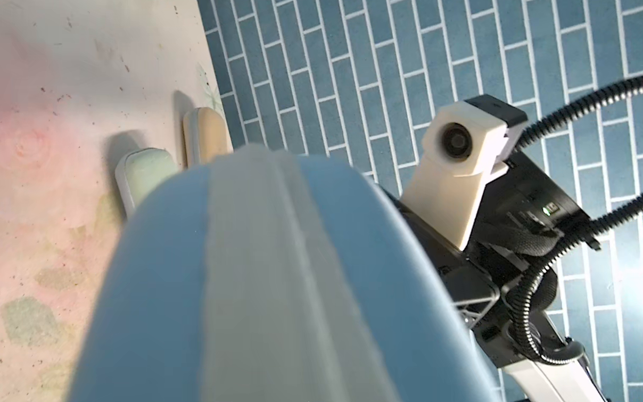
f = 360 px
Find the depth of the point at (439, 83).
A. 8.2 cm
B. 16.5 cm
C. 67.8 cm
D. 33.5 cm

C

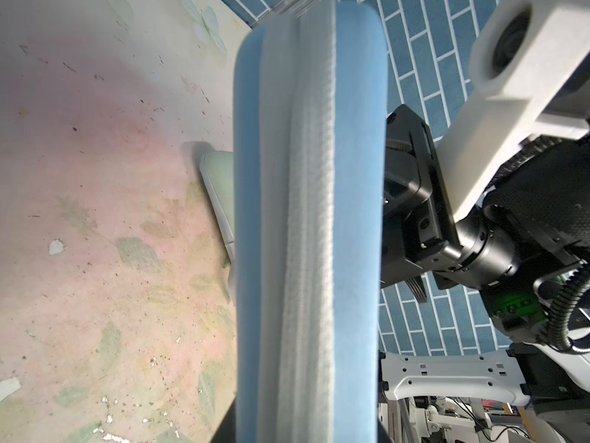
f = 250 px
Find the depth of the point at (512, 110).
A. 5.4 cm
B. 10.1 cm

B

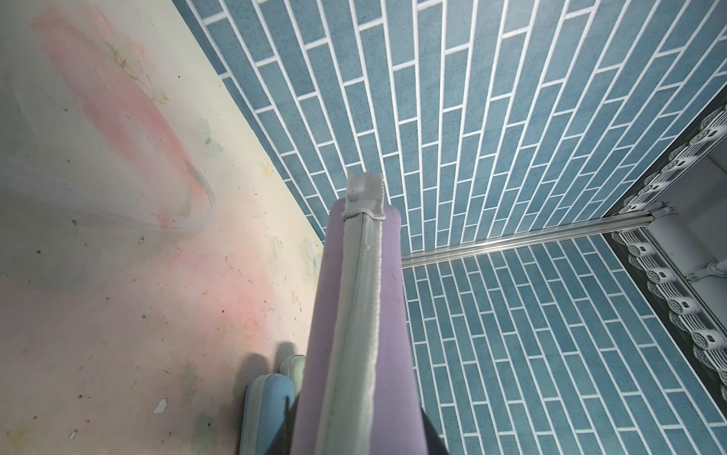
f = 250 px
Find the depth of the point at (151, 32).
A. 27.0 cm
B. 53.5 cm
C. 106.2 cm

A

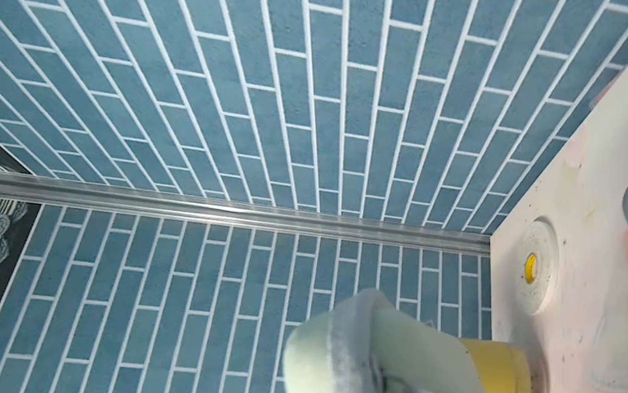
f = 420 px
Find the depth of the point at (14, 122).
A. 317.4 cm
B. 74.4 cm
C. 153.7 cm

B

